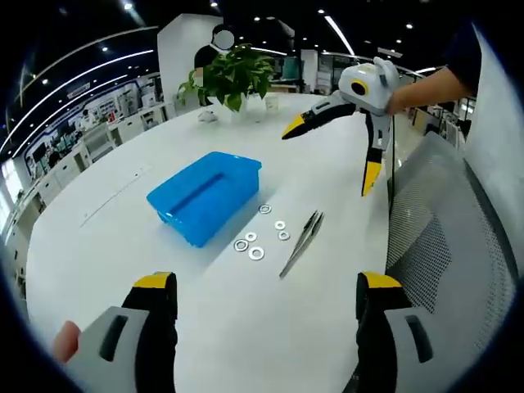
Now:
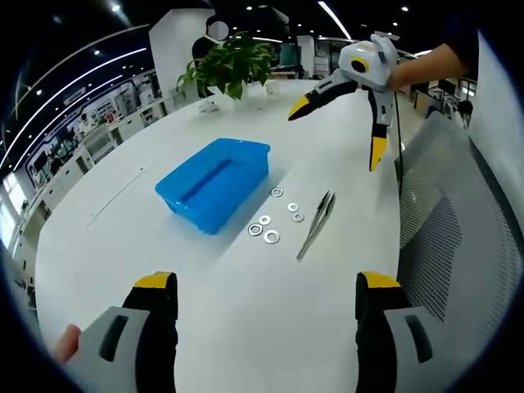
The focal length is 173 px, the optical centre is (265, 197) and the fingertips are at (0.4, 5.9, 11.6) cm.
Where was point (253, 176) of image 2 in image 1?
[243, 192]
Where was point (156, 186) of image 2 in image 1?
[148, 195]
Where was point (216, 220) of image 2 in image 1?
[204, 233]
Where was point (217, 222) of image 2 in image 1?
[205, 235]
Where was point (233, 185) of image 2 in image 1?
[223, 199]
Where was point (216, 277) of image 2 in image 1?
[201, 289]
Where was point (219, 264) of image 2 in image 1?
[206, 276]
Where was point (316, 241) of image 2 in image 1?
[301, 260]
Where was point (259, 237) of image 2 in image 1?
[244, 253]
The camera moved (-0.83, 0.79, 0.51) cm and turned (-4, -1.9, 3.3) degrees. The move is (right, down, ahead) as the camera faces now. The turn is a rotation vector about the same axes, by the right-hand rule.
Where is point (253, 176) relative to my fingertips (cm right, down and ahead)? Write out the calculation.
Same point in image 1: (243, 192)
Lens distortion: small
Corrected for the turn = (243, 192) rotated by (4, 1.9, -3.3) degrees = (248, 181)
Disparity in x = 248 - 253 = -5 px, too small to triangulate
Estimated depth ≈ 26.7 cm
Right of the camera = (x - centre x) · depth / focal length = (253 - 265) · 26.7 / 173 = -1.9 cm
Down from the camera = (y - centre y) · depth / focal length = (176 - 197) · 26.7 / 173 = -3.2 cm
Offset = (right, down, depth) - fingertips = (-1.9, -3.2, 26.7) - (0.4, 5.9, 11.6) = (-2.3, -9.1, 15.1) cm
Between the fingers? no
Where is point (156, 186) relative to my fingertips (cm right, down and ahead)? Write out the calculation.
Same point in image 1: (148, 195)
Lens distortion: too large to triangulate
Estimated depth ≈ 23.4 cm
Right of the camera ≈ -17.1 cm
Down from the camera ≈ -1.7 cm
Offset = (right, down, depth) - fingertips = (-17.1, -1.7, 23.4) - (0.4, 5.9, 11.6) = (-17.5, -7.6, 11.8) cm
Between the fingers? no
